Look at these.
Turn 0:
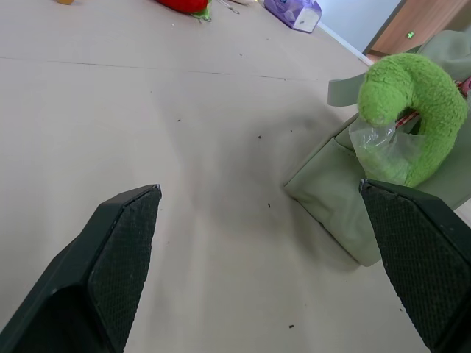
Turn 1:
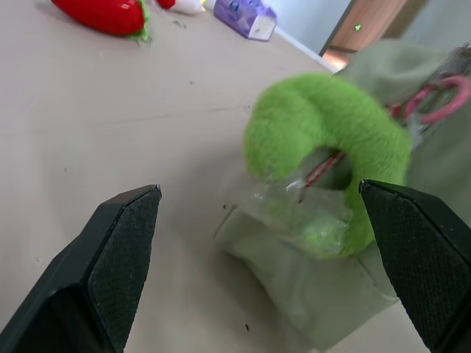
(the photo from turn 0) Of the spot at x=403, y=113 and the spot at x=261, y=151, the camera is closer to the spot at x=403, y=113.
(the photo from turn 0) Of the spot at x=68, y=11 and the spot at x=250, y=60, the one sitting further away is the spot at x=250, y=60.
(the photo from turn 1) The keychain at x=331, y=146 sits 12.1 centimeters from the camera.
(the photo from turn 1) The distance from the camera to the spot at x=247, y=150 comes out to 11.6 centimeters.
